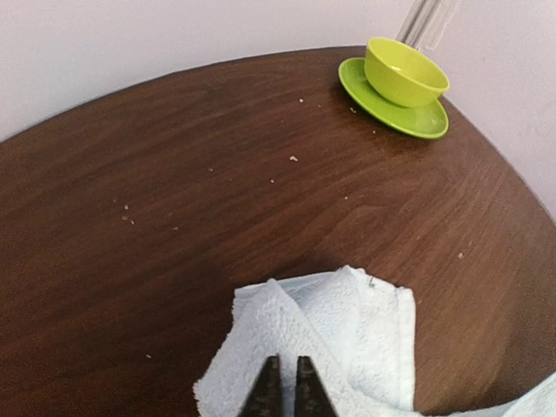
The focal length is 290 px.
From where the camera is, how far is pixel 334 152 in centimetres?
25.6

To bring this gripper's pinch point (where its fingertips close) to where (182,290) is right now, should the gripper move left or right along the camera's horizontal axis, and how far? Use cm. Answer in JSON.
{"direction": "left", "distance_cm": 6.3}

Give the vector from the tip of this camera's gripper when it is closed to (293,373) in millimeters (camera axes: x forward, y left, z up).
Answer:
(-5, -2, 1)

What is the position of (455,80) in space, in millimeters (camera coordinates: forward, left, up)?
(424, -305, 245)

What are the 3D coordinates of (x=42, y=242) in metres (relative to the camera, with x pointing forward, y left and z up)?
(0.152, 0.167, -0.018)

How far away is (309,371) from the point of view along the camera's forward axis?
79 mm

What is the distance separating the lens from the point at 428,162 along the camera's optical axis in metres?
0.286

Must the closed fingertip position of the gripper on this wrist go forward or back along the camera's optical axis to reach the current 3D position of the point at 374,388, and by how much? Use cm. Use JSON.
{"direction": "forward", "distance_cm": 5.6}

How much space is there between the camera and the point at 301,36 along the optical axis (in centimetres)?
33.4

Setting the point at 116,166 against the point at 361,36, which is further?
the point at 361,36

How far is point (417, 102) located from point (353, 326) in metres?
0.271

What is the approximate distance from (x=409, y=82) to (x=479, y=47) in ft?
0.837

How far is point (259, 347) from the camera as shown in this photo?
0.324 feet

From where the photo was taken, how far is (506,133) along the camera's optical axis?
38.9 centimetres

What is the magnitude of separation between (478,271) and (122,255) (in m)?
0.288

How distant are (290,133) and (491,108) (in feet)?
1.282

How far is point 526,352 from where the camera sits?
0.191 metres

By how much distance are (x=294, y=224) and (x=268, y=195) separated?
1.14 inches

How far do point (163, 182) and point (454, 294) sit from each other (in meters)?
0.244

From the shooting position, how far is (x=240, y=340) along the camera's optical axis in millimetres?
104

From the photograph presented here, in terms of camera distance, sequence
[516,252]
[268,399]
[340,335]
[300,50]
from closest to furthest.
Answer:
[268,399] → [340,335] → [516,252] → [300,50]

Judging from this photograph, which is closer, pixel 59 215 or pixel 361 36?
pixel 59 215

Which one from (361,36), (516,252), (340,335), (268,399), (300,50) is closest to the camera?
(268,399)

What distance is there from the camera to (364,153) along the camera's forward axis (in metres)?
0.266

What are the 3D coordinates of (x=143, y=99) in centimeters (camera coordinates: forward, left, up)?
(24.1, 13.5, 11.2)

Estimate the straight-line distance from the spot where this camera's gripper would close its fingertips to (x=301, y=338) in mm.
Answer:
12

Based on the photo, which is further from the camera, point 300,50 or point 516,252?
point 300,50
